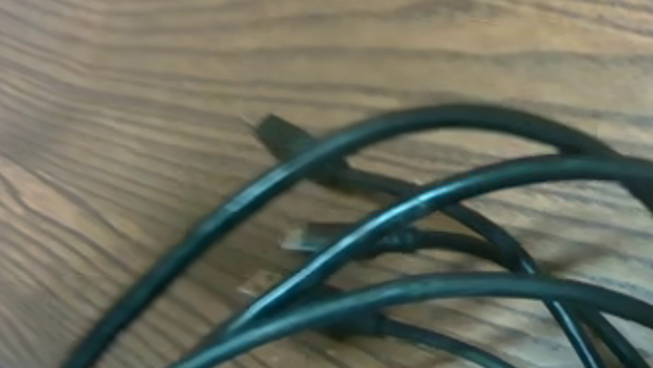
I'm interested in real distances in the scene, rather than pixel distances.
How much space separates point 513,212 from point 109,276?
0.151 meters

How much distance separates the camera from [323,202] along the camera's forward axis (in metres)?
0.214

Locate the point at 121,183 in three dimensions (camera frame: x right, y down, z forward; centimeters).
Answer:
(-7.7, 0.1, 26.4)

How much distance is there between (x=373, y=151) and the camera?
0.695 ft

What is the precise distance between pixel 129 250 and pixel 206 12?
3.93 inches

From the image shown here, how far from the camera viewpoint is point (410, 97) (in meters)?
0.213

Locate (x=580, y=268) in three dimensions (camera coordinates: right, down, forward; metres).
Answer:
(0.069, 0.023, 0.165)

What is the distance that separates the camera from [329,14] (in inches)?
9.58

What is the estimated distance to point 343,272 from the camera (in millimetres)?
201

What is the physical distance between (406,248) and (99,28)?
18.8 cm

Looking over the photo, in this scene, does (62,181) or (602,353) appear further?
(62,181)

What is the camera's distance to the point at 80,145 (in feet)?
0.931

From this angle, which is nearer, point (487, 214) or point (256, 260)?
point (487, 214)

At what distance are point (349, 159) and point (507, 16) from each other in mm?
69

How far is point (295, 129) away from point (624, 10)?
0.374 feet

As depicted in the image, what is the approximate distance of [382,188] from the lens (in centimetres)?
20.2

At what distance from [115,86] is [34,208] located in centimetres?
6.0

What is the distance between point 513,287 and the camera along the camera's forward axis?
0.116 m

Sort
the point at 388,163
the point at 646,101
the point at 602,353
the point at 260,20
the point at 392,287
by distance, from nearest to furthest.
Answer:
the point at 392,287 < the point at 602,353 < the point at 646,101 < the point at 388,163 < the point at 260,20

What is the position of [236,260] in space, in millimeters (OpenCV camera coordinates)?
(-29, 26, 223)

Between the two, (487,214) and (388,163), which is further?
(388,163)

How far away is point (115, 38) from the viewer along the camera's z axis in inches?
11.74

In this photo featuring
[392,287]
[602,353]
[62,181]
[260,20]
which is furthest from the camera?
[62,181]
